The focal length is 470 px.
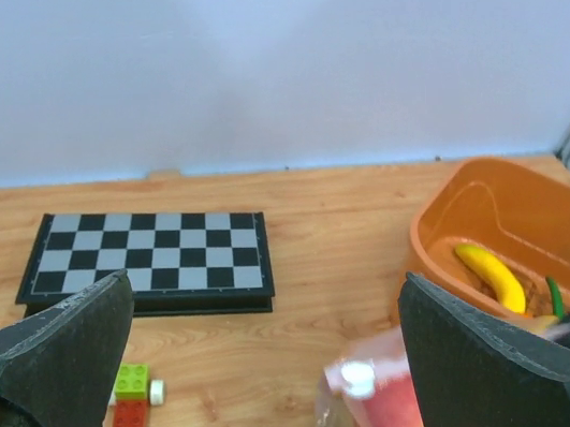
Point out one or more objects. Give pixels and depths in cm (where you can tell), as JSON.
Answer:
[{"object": "checkerboard", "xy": [150, 259], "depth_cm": 61.1}, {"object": "little block car", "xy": [128, 424], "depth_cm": 45.7}, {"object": "orange tub", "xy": [558, 212], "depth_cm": 64.0}, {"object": "wooden table", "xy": [311, 258], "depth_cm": 69.8}, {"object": "red apple", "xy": [391, 424]}, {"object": "yellow banana", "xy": [490, 278], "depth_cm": 64.1}]

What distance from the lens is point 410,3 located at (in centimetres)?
72.7

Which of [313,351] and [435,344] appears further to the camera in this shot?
[313,351]

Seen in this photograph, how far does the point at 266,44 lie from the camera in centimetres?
71.0

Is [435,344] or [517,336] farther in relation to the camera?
[435,344]

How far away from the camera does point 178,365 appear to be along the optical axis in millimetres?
543

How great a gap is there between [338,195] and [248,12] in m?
0.329

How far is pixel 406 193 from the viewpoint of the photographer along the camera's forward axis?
2.758 feet

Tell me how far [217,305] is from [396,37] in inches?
20.04

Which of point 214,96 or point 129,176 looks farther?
point 129,176

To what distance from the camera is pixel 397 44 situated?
768mm

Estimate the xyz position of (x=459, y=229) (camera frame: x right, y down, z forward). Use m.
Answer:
(0.266, 0.024, 0.713)

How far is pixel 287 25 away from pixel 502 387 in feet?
2.260

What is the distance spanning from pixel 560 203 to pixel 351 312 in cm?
31.8

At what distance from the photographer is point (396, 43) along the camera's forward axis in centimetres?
76.5

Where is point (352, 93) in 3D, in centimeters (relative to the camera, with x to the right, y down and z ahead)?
(11.5, -20.5, 80.9)

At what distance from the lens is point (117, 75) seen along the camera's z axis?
683 millimetres

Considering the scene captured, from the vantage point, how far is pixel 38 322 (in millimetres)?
98
